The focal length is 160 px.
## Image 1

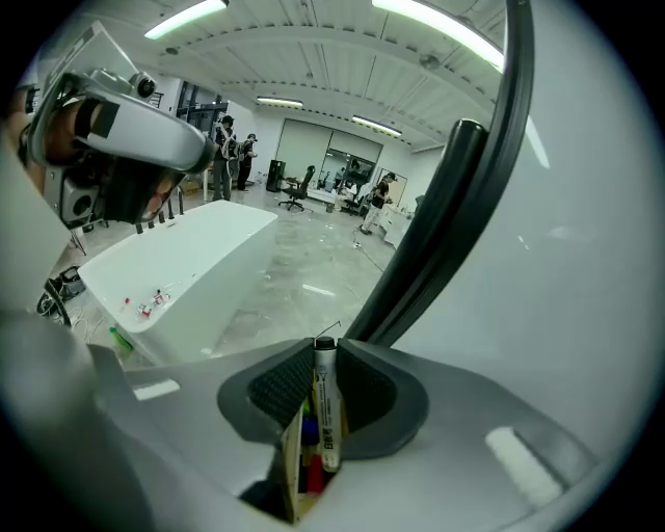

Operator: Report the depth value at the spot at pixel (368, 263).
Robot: 8.2 feet.
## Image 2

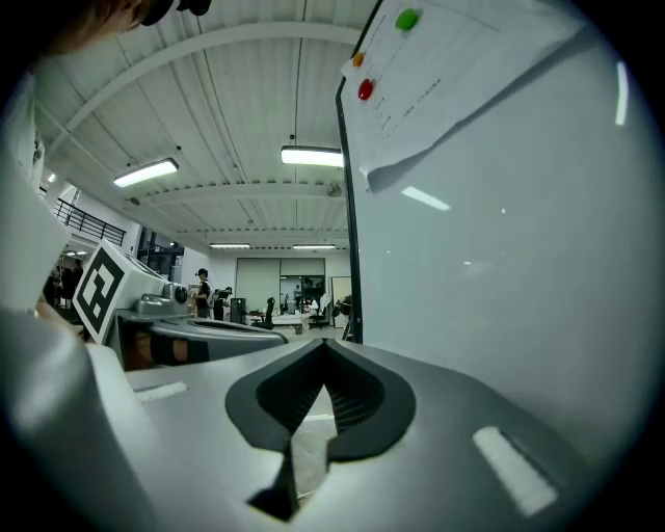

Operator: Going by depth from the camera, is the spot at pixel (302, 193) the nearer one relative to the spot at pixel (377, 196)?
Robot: No.
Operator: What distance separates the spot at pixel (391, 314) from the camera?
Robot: 0.4 feet.
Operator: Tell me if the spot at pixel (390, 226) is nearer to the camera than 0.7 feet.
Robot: Yes.
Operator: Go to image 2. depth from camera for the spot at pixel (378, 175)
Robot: 0.4 feet.
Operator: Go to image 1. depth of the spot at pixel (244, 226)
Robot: 3.7 feet.
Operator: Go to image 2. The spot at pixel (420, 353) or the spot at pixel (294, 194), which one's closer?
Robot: The spot at pixel (420, 353).
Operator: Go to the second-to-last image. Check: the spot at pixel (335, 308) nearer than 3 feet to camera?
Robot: No.
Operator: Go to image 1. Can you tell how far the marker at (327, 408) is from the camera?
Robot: 0.3 feet.
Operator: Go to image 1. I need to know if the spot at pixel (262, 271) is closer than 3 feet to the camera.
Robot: No.
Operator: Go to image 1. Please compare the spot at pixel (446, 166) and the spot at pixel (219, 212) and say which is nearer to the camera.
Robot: The spot at pixel (446, 166).
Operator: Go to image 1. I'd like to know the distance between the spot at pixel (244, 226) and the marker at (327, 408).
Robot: 4.3 feet.
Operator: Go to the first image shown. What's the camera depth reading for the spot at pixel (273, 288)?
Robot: 5.1 feet.
